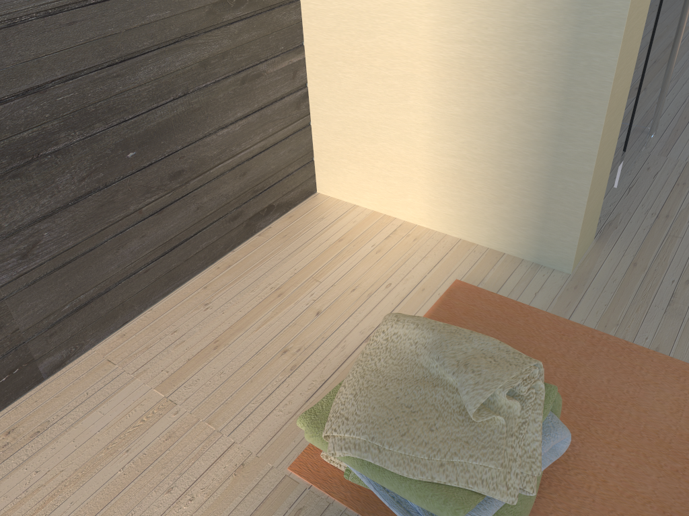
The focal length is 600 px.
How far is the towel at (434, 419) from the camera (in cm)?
110.9
